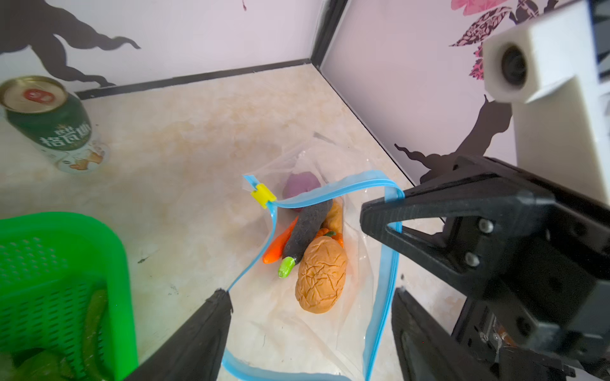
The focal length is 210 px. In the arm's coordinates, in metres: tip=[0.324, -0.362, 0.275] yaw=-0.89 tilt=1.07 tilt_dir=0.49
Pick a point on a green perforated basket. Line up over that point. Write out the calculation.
Green perforated basket: pixel (62, 253)
Where the gripper would land: (243, 320)
Gap right in the picture ≈ -0.207 m
Gap up in the picture ≈ 0.057 m
Picture right, in the arm's axes = (cos(yaw), sin(yaw)) = (cos(-0.89), sin(-0.89)) = (0.629, -0.777)
Picture up, in the arm's axes = (-sin(yaw), cos(yaw)) = (0.777, 0.629)
Move = gap right · picture right + gap up · picture up = -0.207 · (0.629, -0.777) + 0.057 · (0.777, 0.629) = (-0.086, 0.197) m
Target = tip + move = (0.324, -0.362) + (-0.086, 0.197) = (0.238, -0.165) m
Distance to move = √((-0.086)² + 0.197²) = 0.215 m
Lined up already (within 0.02 m)? 0.215 ≥ 0.02, so no
